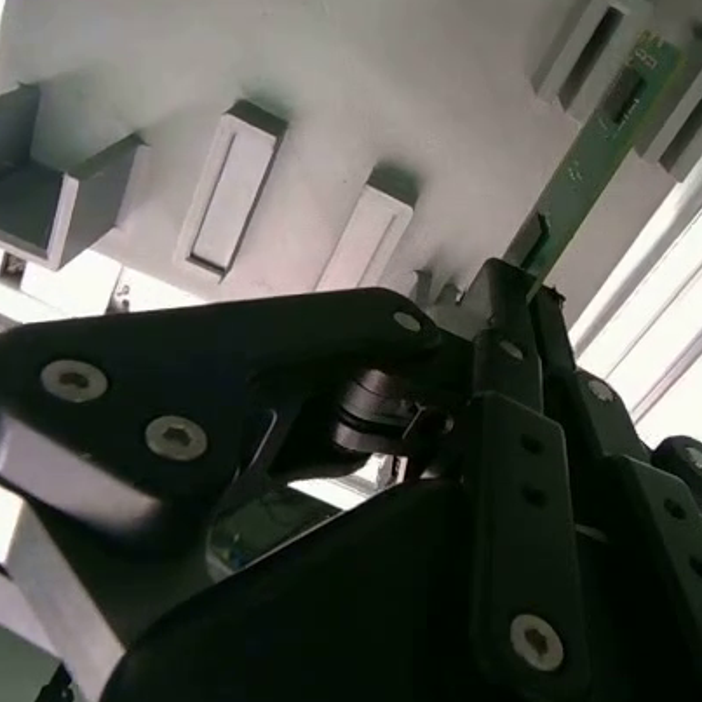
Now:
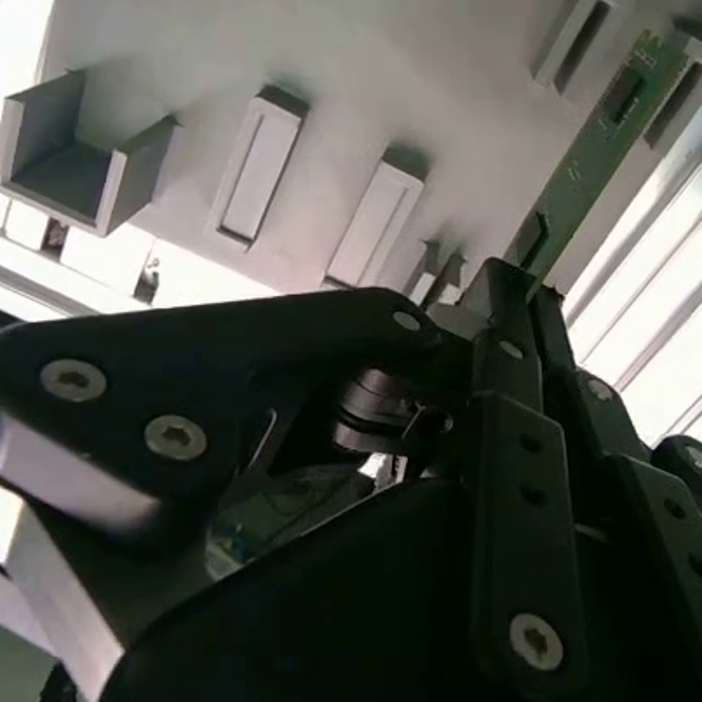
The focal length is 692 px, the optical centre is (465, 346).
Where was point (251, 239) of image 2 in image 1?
[225, 269]
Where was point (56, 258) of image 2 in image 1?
[16, 286]
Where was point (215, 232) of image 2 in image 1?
[184, 261]
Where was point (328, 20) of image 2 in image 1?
[306, 28]
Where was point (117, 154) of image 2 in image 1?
[68, 179]
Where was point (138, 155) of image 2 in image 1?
[91, 181]
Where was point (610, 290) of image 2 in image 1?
[619, 321]
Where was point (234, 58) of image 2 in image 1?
[203, 71]
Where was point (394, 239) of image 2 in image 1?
[382, 269]
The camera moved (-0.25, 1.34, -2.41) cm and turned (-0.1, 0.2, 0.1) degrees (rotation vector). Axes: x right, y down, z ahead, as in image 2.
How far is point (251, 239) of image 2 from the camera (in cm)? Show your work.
Match in image 1: (225, 269)
Lens distortion: small
With the camera's turn undone = (225, 269) rotated by (0.1, -0.2, -0.1) degrees = (222, 268)
Disparity in x = 222 - 251 = -29 px
Pixels from centre = 222 - 465 = -243 px
Depth = (focal length · move right - pixels from centre · move ahead) / disparity = (692 · (-0.25) - (-243) · (-2.41)) / (-29) = (-173 - 585.63) / (-29) = -758.63 / (-29) = 26.2 cm
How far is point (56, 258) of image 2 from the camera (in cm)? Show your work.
Match in image 1: (16, 286)
Lens distortion: small
With the camera's turn undone = (16, 286) rotated by (0.1, -0.2, -0.1) degrees = (12, 285)
Disparity in x = 12 - 56 = -44 px
Pixels from centre = 12 - 465 = -453 px
Depth = (focal length · move right - pixels from centre · move ahead) / disparity = (692 · (-0.25) - (-453) · (-2.41)) / (-44) = (-173 - 1091.73) / (-44) = -1264.73 / (-44) = 28.7 cm
